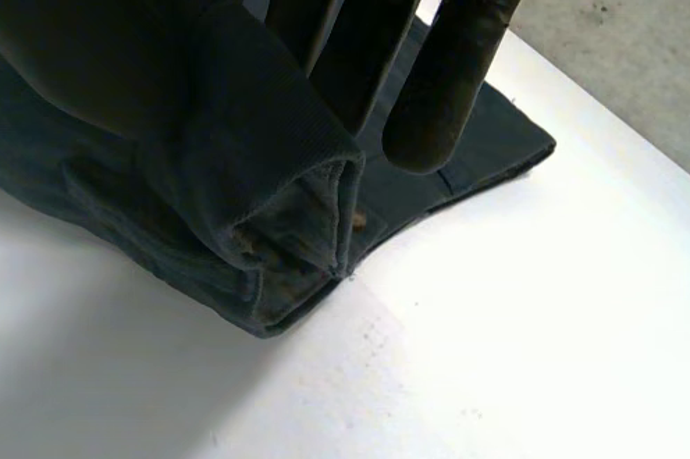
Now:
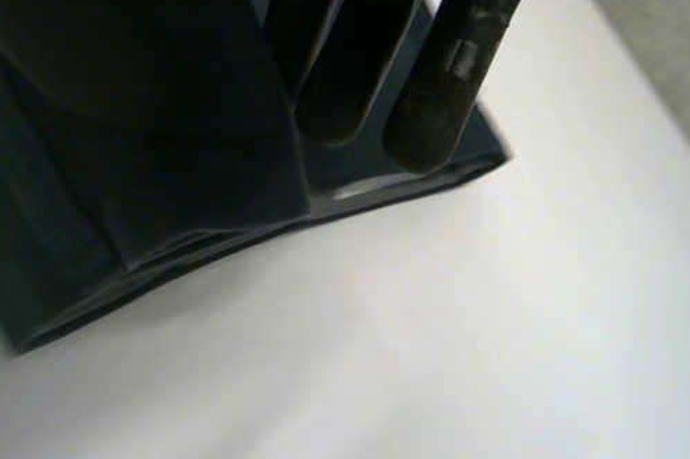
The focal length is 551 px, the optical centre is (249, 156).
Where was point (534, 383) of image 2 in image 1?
[669, 445]
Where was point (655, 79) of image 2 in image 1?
[614, 106]
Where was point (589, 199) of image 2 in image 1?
[618, 229]
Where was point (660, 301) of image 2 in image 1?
out of view
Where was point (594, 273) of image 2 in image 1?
[659, 303]
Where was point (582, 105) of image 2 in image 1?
[569, 140]
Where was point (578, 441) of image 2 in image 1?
out of view
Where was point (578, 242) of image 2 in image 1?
[630, 275]
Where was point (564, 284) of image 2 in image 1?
[640, 323]
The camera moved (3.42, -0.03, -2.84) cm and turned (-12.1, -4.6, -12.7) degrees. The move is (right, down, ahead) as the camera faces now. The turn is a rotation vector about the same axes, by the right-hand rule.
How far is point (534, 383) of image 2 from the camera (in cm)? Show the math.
Same point in image 1: (669, 445)
Lens distortion: small
Corrected for the turn = (669, 445) rotated by (12.1, 4.6, 12.7) degrees = (635, 406)
Shift in x = 635 - 534 = 101 px
Pixels from centre = 635 - 249 = 386 px
Depth = (focal length · move right - pixels from centre · move ahead) / shift = (551 · 3.42 - 386 · (-2.84)) / 101 = (1884.42 - (-1096.24)) / 101 = 2980.66 / 101 = 29.5 cm
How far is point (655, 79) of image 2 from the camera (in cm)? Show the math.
Same point in image 1: (614, 106)
Lens distortion: small
Corrected for the turn = (614, 106) rotated by (12.1, 4.6, 12.7) degrees = (708, 75)
Shift in x = 708 - 655 = 53 px
Pixels from centre = 708 - 249 = 459 px
Depth = (focal length · move right - pixels from centre · move ahead) / shift = (551 · 3.42 - 459 · (-2.84)) / 53 = (1884.42 - (-1303.56)) / 53 = 3187.98 / 53 = 60.2 cm
